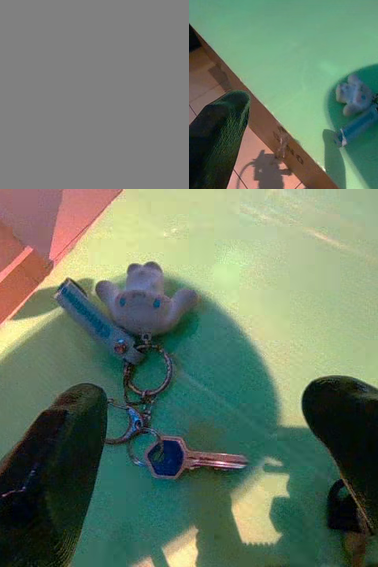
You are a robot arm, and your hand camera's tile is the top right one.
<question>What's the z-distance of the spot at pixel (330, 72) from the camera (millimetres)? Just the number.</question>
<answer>255</answer>
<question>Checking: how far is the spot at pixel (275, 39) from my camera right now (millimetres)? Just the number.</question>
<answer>289</answer>
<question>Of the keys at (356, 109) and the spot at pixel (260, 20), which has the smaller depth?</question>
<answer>keys at (356, 109)</answer>
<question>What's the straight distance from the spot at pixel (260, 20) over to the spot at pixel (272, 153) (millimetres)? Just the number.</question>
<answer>564</answer>
